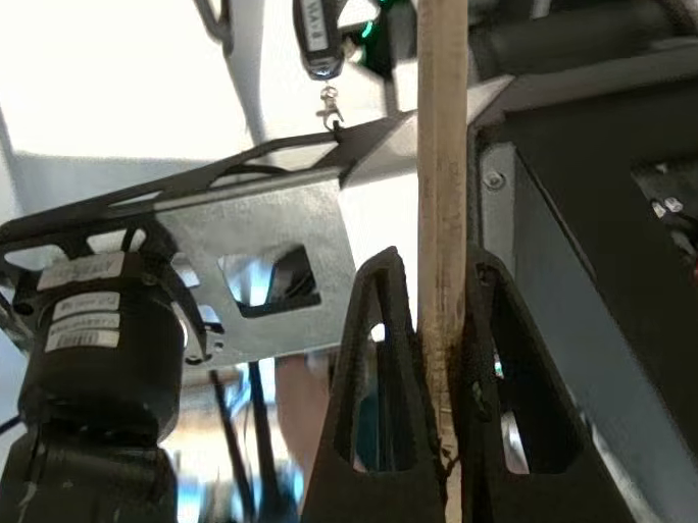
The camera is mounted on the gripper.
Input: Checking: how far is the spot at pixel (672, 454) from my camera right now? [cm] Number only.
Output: 23.3
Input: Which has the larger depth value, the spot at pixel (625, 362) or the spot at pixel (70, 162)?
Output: spot at pixel (70, 162)
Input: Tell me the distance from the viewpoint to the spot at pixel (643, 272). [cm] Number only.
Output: 27.8
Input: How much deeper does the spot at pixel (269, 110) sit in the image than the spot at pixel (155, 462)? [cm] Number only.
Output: 39.3
